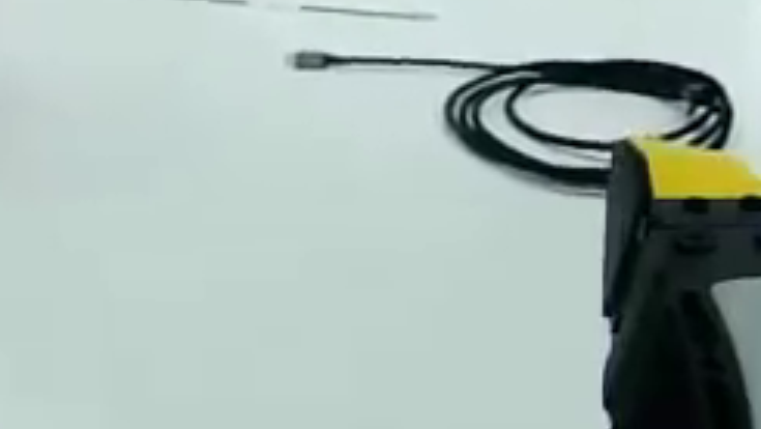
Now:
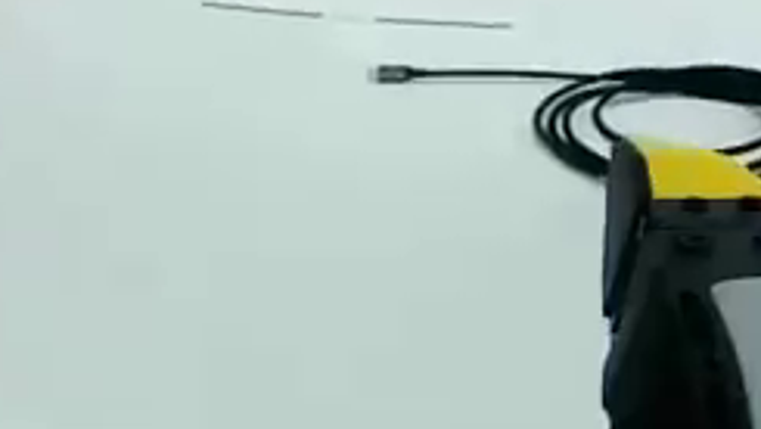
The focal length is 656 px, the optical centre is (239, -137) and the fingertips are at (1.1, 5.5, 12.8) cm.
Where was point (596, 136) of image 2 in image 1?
[507, 127]
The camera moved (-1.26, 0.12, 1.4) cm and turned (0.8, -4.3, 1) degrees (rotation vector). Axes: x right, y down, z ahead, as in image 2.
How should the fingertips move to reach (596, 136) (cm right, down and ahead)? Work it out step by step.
In image 1: (507, 127)
Lens distortion: too large to triangulate
Depth by eye ~ 27.1 cm
Right of the camera ~ 17.8 cm
Down from the camera ~ 13.6 cm
Offset = (right, down, depth) - fingertips = (17.8, 13.6, 27.1) - (1.1, 5.5, 12.8) = (16.7, 8.1, 14.3) cm
Would the fingertips close on that exact spot? no
